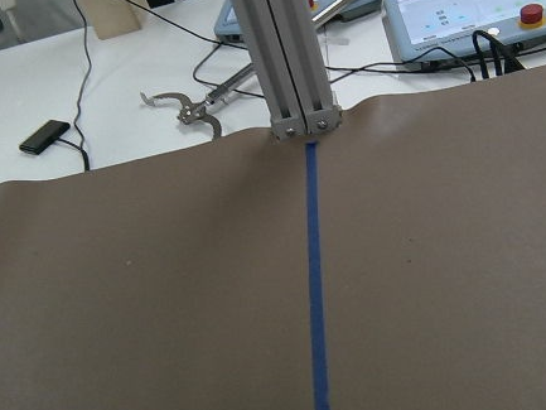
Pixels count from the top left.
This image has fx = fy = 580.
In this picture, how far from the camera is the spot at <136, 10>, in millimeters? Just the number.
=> 1172
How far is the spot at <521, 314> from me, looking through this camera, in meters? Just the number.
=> 0.377
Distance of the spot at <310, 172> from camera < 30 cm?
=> No.
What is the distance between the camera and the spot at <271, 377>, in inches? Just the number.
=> 15.9
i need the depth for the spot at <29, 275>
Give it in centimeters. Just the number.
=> 56.4
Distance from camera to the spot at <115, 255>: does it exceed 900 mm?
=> No.
